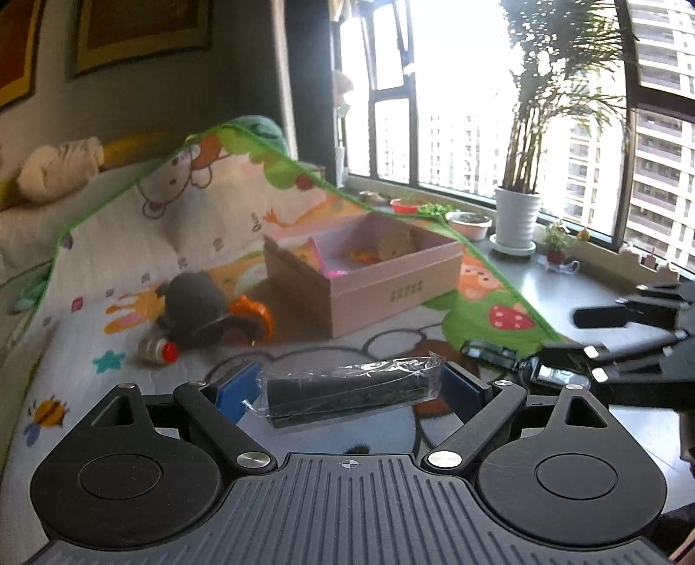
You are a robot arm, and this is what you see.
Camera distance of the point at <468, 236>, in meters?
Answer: Maybe 2.205m.
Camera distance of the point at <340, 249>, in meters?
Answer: Maybe 0.534m.
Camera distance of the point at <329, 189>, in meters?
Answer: Maybe 0.794m.
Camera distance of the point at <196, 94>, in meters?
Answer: Maybe 1.184m.
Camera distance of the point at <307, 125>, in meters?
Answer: Maybe 1.249m.
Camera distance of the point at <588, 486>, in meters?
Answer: Maybe 0.042m.
